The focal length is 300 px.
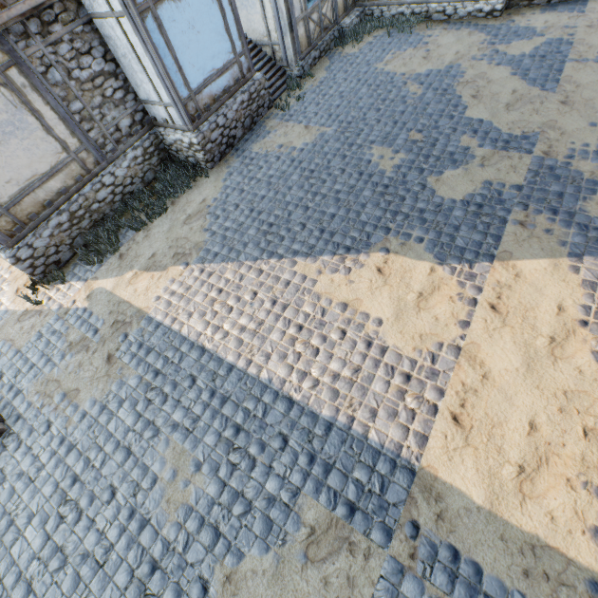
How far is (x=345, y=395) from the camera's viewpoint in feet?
15.8

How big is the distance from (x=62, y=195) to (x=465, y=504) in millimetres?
10159

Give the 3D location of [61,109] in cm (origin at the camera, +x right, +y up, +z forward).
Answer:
(-539, 429, 687)

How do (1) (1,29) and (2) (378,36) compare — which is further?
(2) (378,36)

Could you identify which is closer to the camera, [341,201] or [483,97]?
[341,201]

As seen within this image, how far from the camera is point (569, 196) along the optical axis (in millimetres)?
5901

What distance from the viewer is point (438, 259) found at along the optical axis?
18.9 feet

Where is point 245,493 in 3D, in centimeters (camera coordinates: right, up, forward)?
(-78, -280, 440)

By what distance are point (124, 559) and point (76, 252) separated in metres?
7.05

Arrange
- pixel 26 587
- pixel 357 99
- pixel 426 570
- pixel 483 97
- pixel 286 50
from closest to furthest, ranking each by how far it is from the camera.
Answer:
pixel 426 570 < pixel 26 587 < pixel 483 97 < pixel 357 99 < pixel 286 50

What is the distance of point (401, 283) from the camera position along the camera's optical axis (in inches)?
223

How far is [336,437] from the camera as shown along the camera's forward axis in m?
4.54

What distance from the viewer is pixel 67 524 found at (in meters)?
4.66

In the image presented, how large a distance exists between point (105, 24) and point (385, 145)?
22.8 ft

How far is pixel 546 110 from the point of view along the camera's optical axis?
7.30 meters

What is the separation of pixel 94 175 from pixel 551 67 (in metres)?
12.4

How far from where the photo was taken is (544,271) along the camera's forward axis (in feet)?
17.1

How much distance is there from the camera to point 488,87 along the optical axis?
822cm

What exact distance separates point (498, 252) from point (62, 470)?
8523 mm

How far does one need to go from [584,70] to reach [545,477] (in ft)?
32.7

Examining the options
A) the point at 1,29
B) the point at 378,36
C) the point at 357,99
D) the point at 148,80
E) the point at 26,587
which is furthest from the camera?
the point at 378,36

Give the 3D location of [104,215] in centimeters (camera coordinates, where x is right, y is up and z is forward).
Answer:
(-531, 228, 830)

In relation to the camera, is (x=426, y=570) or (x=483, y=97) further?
(x=483, y=97)
